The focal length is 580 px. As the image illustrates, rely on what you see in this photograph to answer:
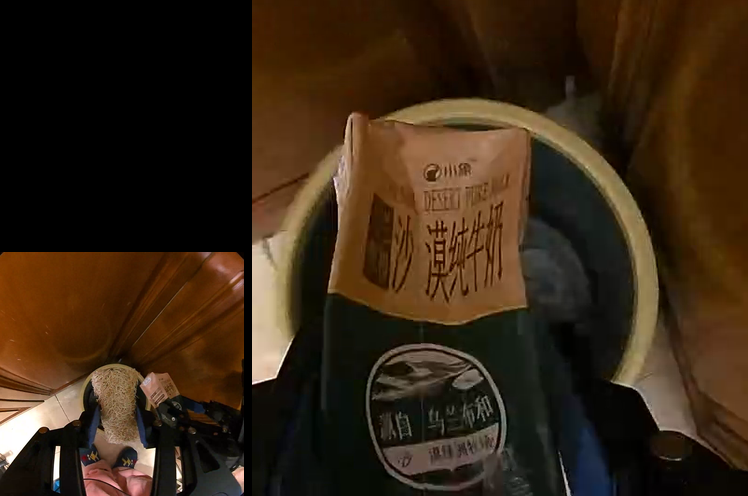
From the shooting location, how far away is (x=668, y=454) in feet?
0.263

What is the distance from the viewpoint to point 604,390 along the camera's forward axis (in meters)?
0.098

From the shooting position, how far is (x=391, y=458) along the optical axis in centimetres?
9.6

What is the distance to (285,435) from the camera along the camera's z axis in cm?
8.4

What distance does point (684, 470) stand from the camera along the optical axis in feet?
0.255

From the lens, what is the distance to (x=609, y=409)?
0.306 feet

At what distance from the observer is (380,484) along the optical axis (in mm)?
93
